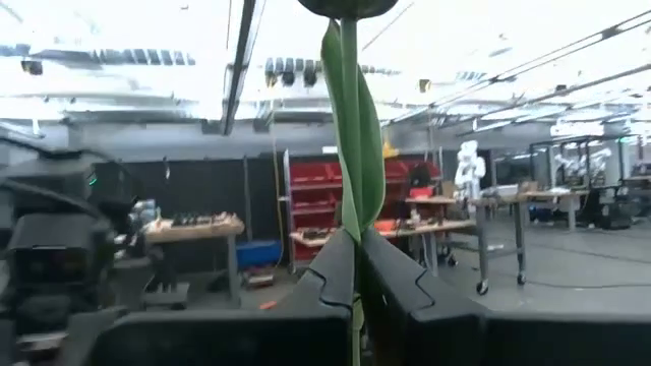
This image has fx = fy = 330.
> Out of the surface at (250, 214) and the surface at (162, 222), which is closer in?
That's the surface at (162, 222).
> How much distance separates the camera from the surface at (573, 263)? Use m.
Somewhere near 3.93 m.
> Estimate how far from the lens the surface at (490, 130) is. Use m.
Roughly 5.39 m.
> Tell me the distance between the surface at (286, 59) and the surface at (250, 214). Use m.
2.08 m or so.
